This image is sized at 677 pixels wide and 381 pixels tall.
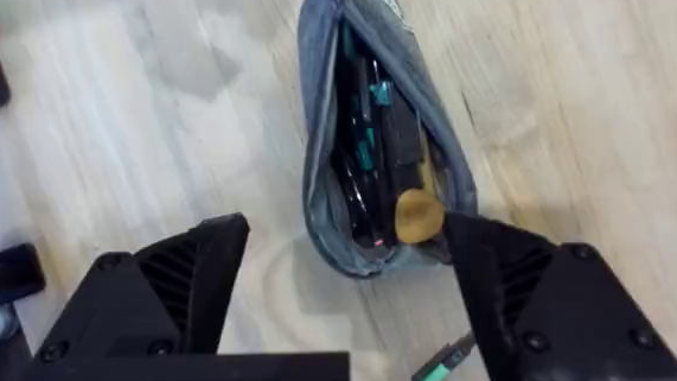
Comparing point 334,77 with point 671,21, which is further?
point 671,21

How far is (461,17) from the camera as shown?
0.34 m

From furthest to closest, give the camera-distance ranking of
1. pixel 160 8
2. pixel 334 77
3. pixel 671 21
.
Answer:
pixel 160 8
pixel 671 21
pixel 334 77

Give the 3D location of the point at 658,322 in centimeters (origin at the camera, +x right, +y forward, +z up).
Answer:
(24.6, 32.9, -10.1)

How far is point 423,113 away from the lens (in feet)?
0.94

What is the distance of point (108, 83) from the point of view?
0.39m

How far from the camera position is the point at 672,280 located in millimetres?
326

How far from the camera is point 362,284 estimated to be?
14.25 inches

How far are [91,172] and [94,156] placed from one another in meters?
0.01

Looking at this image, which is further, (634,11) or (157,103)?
(157,103)

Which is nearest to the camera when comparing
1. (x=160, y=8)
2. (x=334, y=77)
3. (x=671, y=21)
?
(x=334, y=77)

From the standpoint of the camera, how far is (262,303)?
375 millimetres

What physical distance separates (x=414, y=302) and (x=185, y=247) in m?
0.24

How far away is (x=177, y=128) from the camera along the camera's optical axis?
38.2 cm

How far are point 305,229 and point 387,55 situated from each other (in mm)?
162

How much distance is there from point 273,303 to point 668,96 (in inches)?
13.79

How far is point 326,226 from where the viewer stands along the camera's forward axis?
29.2cm

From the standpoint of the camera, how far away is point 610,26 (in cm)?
32.7

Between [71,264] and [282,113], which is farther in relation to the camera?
[71,264]

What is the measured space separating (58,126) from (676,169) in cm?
51.8

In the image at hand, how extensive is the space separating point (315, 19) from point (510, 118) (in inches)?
6.64

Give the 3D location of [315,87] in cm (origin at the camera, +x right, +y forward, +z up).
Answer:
(-1.4, 27.7, 6.6)

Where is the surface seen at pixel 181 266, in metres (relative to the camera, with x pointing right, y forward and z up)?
(-0.055, 0.153, -0.027)
